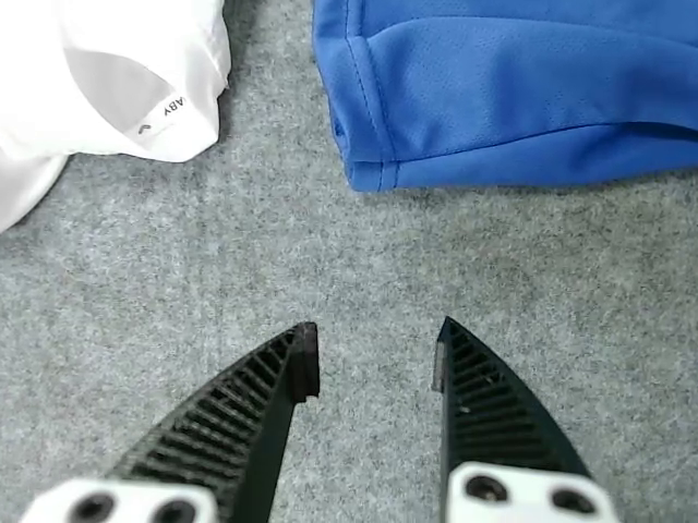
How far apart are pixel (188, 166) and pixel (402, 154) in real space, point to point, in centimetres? 8.8 centimetres.
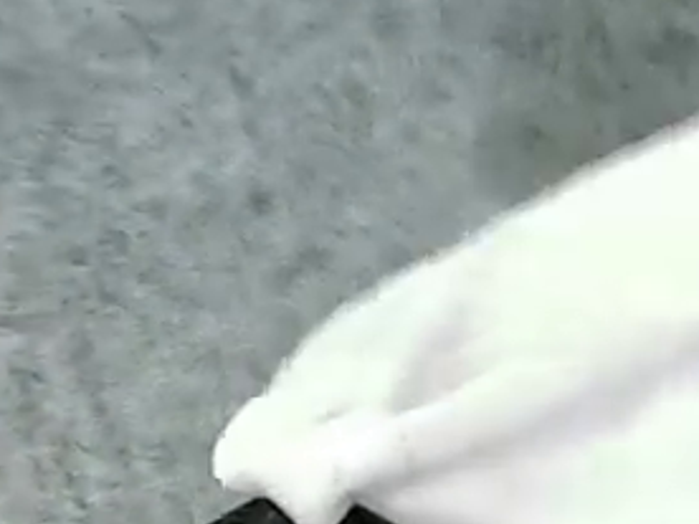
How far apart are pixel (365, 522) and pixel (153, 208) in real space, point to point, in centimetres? 9.9 centimetres.
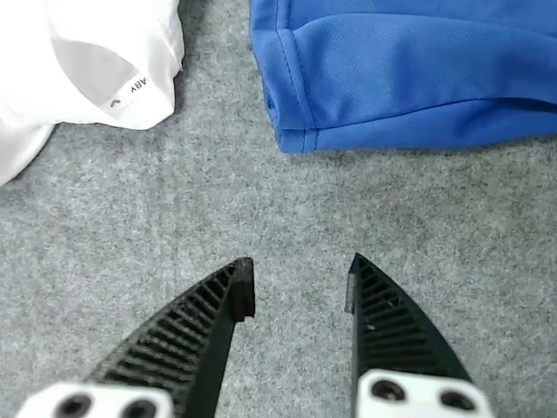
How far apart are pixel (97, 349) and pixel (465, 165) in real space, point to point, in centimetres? 20.6 centimetres.
